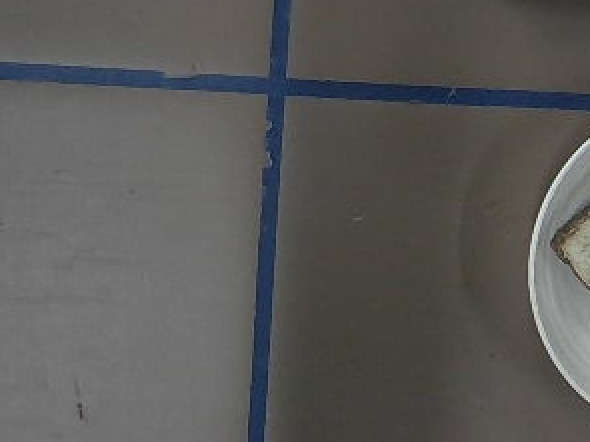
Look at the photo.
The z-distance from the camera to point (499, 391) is 560 mm.
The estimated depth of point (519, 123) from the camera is 535 mm.
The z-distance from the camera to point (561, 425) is 565 mm.
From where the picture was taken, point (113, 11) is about 513 mm away.
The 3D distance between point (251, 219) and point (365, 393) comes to 124 mm.
